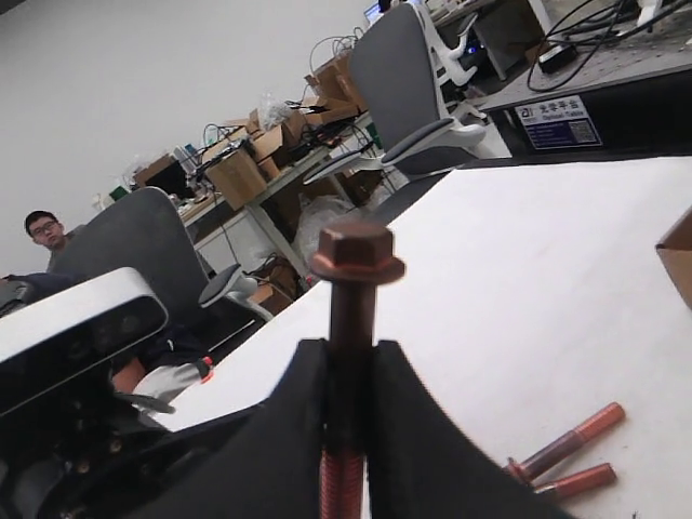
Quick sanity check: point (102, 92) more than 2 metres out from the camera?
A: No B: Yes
B

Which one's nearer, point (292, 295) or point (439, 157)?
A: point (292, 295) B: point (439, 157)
B

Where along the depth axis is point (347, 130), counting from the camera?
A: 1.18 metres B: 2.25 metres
B

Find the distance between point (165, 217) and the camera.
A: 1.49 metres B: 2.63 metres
A

